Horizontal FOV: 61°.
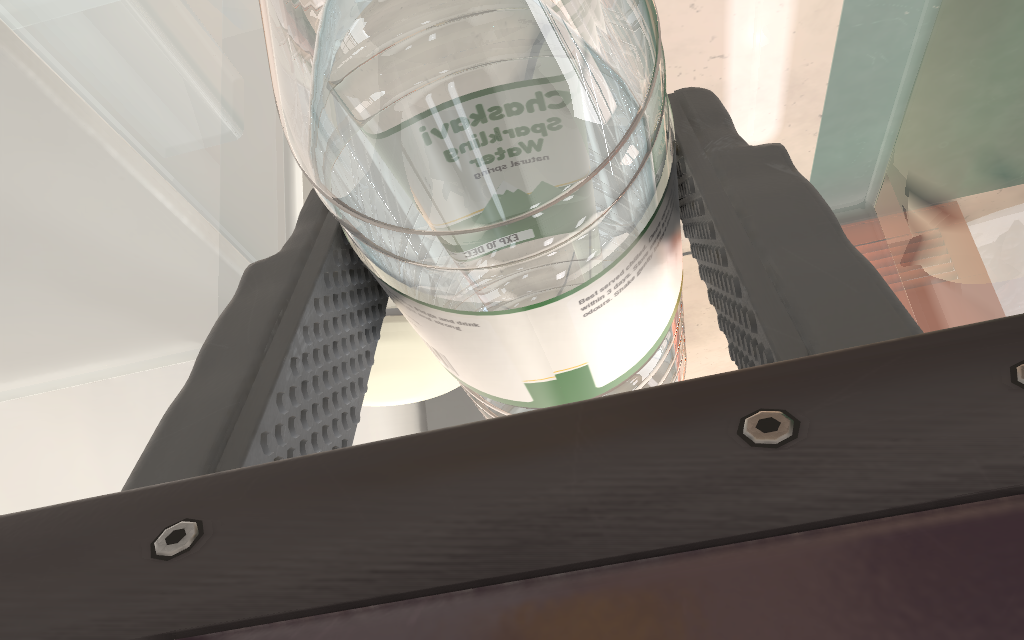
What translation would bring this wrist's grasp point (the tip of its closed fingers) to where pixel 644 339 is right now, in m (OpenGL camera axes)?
(0.025, -0.032, 0.009)

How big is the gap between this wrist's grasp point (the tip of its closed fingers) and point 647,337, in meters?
0.042

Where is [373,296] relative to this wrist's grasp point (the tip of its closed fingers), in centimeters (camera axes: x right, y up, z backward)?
(-2.9, -2.4, 1.5)

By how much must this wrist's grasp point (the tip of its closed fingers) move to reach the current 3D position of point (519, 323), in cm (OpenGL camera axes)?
(0.0, -2.9, 3.8)

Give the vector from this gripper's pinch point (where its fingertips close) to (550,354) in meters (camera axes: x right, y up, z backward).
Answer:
(0.005, -0.035, 0.024)

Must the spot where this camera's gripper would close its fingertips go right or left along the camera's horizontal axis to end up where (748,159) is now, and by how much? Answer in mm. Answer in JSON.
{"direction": "right", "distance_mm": 35}

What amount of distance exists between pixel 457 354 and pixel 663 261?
0.042m

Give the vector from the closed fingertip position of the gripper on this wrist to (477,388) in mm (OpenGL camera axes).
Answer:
(-9, -43, -1)

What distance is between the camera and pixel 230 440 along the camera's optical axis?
10.6 cm

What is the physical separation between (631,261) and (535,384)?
3.8 cm

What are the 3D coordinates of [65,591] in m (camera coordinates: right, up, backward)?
(-0.037, -0.023, -0.073)

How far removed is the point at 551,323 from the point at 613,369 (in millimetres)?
33

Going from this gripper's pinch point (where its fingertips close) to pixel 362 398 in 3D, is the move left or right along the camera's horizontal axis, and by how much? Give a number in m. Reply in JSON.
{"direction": "left", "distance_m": 0.027}

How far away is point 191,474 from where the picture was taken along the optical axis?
0.330 feet

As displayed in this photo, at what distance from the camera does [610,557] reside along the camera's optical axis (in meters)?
0.061

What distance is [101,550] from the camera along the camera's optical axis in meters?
0.076

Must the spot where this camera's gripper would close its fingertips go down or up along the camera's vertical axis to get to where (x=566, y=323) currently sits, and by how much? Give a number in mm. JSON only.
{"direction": "down", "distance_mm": 29}

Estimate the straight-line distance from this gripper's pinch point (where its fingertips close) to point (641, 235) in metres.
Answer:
0.048
